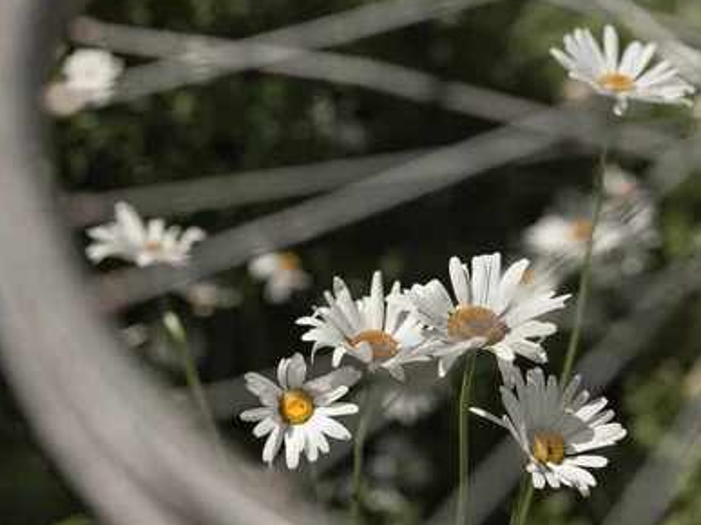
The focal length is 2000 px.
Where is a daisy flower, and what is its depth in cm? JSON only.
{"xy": [480, 312], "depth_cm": 50.7}
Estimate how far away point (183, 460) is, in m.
0.53
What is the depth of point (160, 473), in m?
0.53
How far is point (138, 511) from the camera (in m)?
0.54
